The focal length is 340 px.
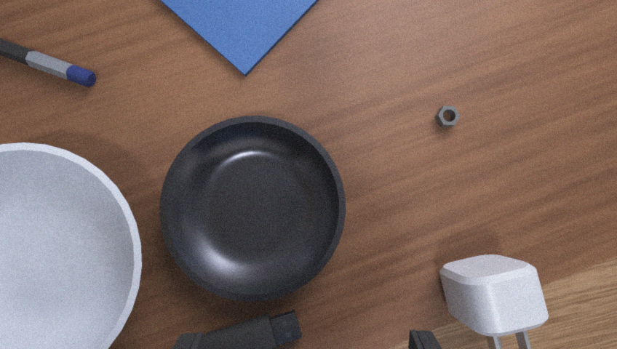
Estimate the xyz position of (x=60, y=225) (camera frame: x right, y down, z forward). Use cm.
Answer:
(-11.6, 2.4, 15.7)

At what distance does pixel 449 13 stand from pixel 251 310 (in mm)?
182

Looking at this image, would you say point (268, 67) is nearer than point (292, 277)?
No

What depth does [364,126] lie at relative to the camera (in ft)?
0.560

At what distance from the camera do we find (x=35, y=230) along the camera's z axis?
0.157 metres

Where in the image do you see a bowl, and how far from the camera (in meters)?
(252, 209), 0.161 meters

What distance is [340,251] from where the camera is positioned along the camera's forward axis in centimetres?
16.5

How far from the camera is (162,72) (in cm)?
17.0

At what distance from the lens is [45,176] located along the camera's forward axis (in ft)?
0.498

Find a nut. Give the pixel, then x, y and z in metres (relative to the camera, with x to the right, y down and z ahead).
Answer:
(452, 113), at (0.073, -0.031, 0.170)

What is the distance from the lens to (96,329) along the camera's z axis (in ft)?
0.474

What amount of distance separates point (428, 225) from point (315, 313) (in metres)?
0.070

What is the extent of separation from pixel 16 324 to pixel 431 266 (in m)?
0.192

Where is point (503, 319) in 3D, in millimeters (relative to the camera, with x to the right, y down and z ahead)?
(74, 55, 128)

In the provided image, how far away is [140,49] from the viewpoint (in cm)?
17.0

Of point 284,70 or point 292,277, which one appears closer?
point 292,277

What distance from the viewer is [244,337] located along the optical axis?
151mm

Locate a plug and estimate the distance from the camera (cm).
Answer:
(256,333), 15.1 cm

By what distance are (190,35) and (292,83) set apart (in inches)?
2.28
